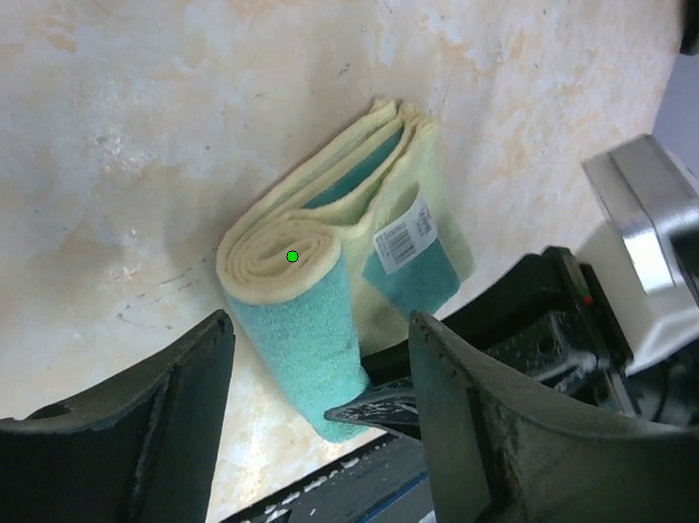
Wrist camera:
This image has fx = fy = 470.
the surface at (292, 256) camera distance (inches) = 7
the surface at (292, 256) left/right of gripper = left
